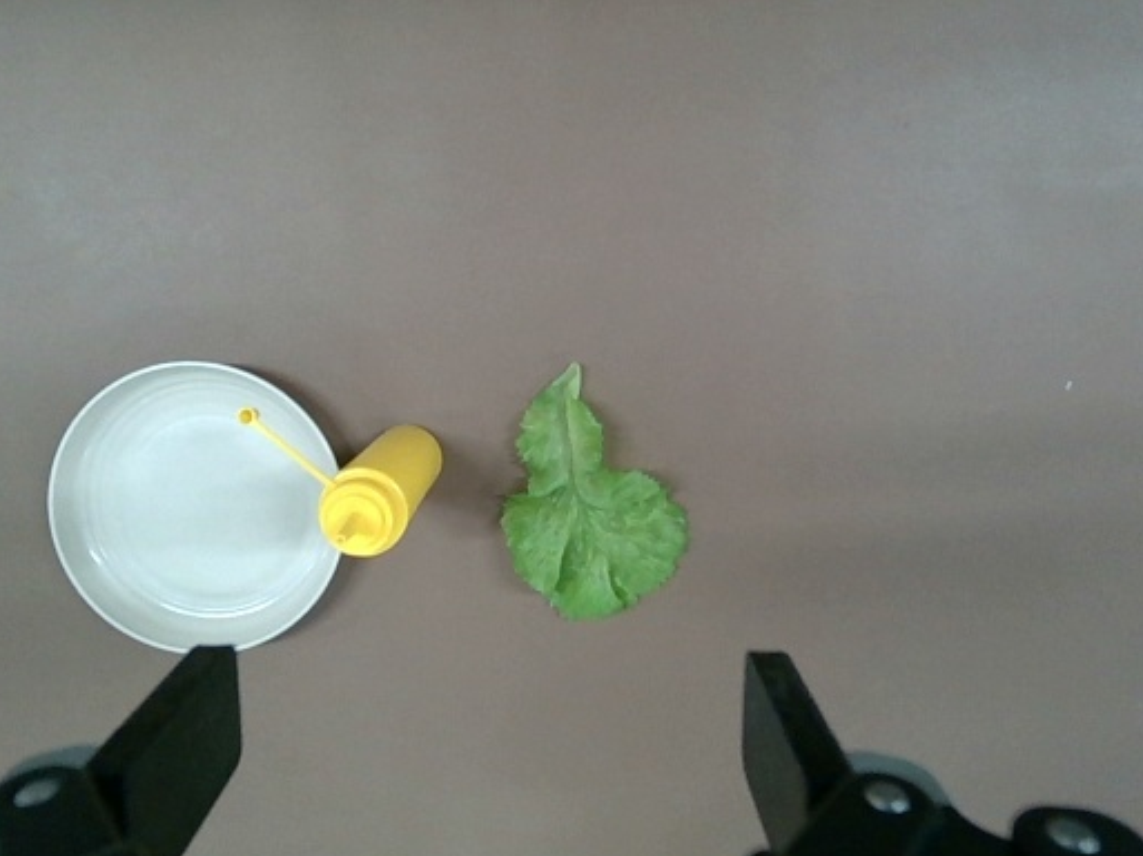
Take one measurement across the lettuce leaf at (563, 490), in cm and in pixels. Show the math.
Physical size ≈ 14.1 cm
Edges: (519, 429), (640, 597)
Apparent size = √((640 − 519)² + (597 − 429)²) = 207 px
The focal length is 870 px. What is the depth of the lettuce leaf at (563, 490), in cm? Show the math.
Distance = focal length × physical size / apparent size = 870 × 14.1 / 207 = 59.3 cm
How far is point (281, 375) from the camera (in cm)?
58.3
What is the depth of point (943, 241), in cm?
57.1
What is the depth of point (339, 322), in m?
0.579
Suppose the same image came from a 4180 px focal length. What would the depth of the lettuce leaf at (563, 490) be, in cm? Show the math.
Distance = focal length × physical size / apparent size = 4180 × 14.1 / 207 = 284.7 cm
